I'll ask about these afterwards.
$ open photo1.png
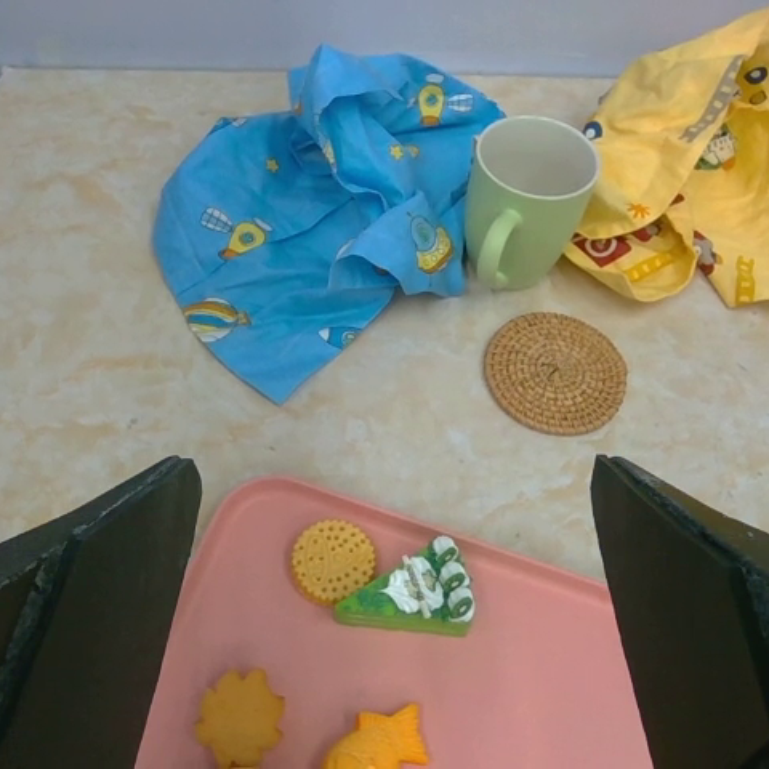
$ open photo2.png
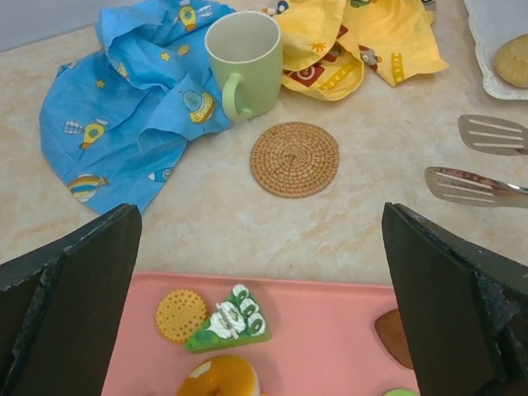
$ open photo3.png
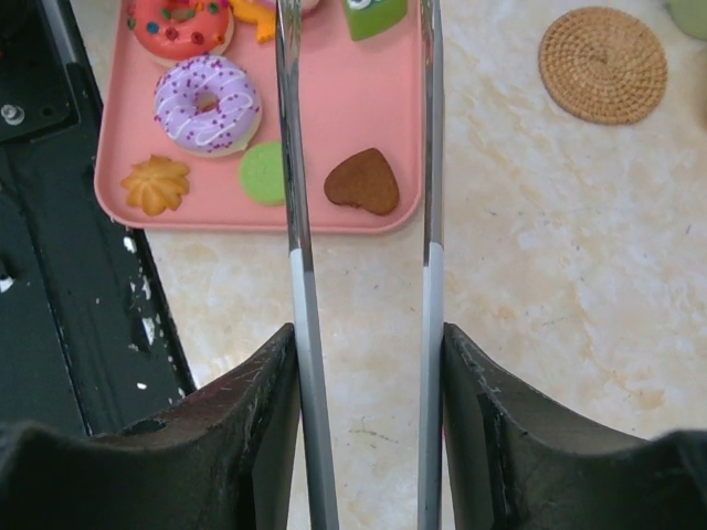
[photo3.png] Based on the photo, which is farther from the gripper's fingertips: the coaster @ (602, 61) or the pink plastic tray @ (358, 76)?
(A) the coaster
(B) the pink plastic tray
A
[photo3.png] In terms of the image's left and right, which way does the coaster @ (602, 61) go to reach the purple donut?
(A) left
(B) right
A
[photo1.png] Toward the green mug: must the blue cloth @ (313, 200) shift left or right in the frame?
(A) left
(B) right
B
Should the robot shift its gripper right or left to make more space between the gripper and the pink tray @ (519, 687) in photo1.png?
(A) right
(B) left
B
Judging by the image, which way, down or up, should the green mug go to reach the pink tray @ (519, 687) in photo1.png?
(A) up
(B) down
B
